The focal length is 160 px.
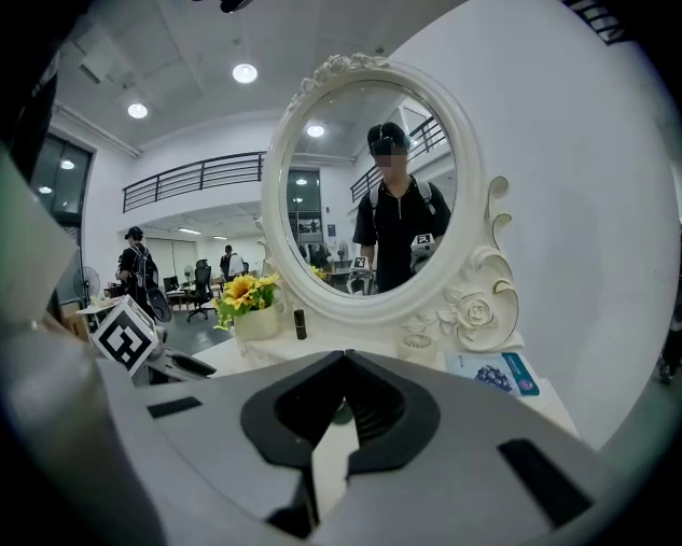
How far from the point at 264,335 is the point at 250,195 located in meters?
3.92

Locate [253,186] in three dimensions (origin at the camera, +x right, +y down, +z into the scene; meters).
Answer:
(-2.012, -1.975, 3.239)

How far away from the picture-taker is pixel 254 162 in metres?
3.15

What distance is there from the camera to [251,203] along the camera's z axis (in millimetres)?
3284

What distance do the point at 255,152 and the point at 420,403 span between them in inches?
184.84

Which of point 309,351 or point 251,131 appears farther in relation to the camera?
point 251,131

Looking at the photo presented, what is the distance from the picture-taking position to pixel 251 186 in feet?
10.59

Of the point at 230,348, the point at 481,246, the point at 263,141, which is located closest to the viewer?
the point at 481,246

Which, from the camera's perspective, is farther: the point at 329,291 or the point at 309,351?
the point at 329,291

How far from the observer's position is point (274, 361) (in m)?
0.37

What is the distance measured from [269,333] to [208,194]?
14.566 ft

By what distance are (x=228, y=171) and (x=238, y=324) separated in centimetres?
441.8

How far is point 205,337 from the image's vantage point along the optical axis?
75.48 inches

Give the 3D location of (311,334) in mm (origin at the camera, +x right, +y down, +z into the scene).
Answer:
(-76, 160, 406)

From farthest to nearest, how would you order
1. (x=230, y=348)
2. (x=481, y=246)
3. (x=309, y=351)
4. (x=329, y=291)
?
(x=230, y=348), (x=329, y=291), (x=309, y=351), (x=481, y=246)

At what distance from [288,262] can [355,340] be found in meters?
0.27

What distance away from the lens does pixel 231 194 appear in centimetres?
315.5

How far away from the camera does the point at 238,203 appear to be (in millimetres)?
3204

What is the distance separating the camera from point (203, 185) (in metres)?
2.98

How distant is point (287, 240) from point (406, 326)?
0.38 m

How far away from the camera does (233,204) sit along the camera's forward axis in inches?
125.13

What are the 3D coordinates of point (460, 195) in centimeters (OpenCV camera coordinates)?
(19.9, -13.0, 21.9)
